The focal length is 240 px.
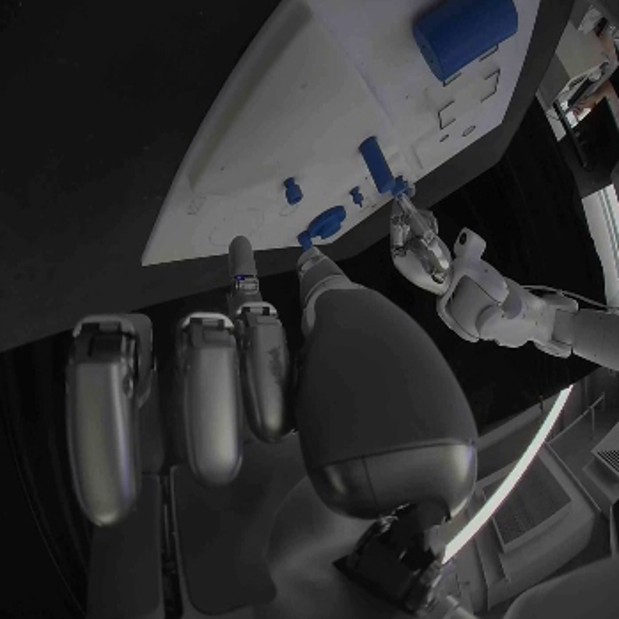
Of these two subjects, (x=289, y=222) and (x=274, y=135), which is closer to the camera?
(x=274, y=135)

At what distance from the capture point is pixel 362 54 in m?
0.11

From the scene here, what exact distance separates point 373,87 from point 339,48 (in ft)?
0.21

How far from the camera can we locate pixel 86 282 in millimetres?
166

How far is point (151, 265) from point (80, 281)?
0.08 metres

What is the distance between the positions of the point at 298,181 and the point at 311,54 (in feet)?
0.34

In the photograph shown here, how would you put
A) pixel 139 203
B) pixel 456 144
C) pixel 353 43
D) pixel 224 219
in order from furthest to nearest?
pixel 456 144
pixel 224 219
pixel 139 203
pixel 353 43

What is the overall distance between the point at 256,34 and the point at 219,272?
0.29m

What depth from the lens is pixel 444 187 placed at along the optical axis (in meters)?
0.53

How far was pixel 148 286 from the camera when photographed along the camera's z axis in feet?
0.82

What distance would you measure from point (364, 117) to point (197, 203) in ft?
0.44

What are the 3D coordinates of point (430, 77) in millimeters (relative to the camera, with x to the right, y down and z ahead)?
(102, -150, 144)

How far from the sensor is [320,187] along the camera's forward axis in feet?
0.70

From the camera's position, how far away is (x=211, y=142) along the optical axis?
0.370 ft

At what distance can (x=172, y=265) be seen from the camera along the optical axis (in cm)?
24.1

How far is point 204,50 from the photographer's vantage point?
3.02 inches

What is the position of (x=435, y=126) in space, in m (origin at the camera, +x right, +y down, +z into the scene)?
(0.149, -0.166, 0.222)

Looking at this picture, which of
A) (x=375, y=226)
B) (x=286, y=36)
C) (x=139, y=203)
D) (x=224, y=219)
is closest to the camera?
(x=286, y=36)

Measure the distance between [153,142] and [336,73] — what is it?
4.20 inches

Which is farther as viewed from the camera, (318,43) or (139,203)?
(139,203)

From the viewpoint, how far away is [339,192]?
28.5 cm

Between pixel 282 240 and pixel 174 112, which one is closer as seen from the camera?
pixel 174 112

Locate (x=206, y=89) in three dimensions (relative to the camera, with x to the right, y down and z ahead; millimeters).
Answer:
(-52, -92, 95)
